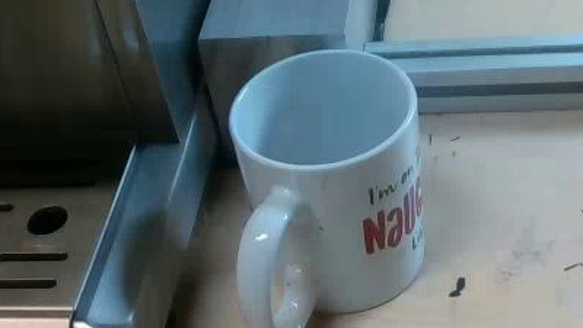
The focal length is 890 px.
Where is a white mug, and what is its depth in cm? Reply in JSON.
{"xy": [325, 121], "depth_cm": 42.7}
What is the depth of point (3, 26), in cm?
41.1
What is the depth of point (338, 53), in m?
0.406
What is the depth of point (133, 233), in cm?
40.7
